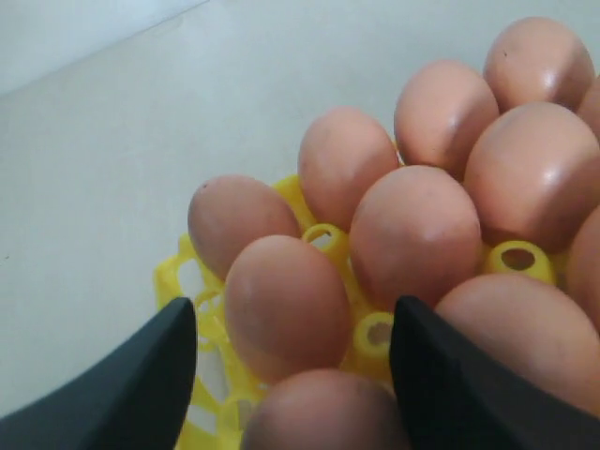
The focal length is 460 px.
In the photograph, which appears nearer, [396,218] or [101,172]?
[396,218]

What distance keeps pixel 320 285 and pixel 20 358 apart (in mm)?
209

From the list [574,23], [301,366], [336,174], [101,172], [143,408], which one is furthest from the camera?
[101,172]

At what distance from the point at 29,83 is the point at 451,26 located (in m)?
0.566

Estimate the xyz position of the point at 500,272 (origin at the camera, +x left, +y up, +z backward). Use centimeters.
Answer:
(-5.7, -1.9, -13.1)

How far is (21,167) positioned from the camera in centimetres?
44.9

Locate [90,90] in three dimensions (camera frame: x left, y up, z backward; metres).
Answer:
(0.242, 0.133, -0.541)

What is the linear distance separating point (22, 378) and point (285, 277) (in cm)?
19.3

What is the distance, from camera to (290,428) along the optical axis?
0.315 ft

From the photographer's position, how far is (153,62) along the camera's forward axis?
0.540 metres

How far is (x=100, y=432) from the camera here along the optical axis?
65mm

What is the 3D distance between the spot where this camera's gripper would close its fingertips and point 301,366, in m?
0.016

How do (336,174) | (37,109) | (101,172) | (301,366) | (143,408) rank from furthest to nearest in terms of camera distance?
(37,109)
(101,172)
(336,174)
(301,366)
(143,408)

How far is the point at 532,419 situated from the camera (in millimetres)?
66

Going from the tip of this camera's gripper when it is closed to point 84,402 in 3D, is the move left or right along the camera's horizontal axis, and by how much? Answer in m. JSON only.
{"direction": "left", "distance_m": 0.032}

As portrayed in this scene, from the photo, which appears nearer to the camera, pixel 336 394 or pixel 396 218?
pixel 336 394

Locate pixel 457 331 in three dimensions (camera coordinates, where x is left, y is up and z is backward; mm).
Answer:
(-33, -26, -96)

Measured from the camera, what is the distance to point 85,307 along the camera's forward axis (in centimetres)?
26.8

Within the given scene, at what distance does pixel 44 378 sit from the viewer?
240mm

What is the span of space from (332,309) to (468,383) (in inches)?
2.40

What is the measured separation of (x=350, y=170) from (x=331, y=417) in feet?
0.305

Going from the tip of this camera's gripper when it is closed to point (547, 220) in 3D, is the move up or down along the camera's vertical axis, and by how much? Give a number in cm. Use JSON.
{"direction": "up", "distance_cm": 2.7}

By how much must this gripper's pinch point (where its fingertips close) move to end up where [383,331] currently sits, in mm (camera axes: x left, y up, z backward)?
(-26, -6, -17)

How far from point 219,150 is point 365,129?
0.190 metres

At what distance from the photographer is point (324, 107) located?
1.111 ft

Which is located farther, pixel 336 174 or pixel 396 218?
pixel 336 174

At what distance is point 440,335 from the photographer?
0.094m
